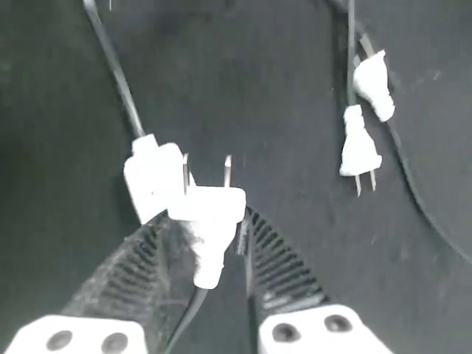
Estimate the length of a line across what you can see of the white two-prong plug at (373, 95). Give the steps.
Physical size ≈ 3.8 cm
Edge pixels: (367, 58), (377, 116)
Apparent size = √((377 − 367)² + (116 − 58)²) = 59 px
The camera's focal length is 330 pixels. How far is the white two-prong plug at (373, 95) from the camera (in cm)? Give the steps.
Distance = focal length × physical size / apparent size = 330 × 3.8 / 59 = 21.3 cm
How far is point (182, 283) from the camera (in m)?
0.181
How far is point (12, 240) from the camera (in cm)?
15.4
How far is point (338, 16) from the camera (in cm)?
21.2
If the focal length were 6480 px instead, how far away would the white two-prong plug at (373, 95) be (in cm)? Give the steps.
Distance = focal length × physical size / apparent size = 6480 × 3.8 / 59 = 417.4 cm
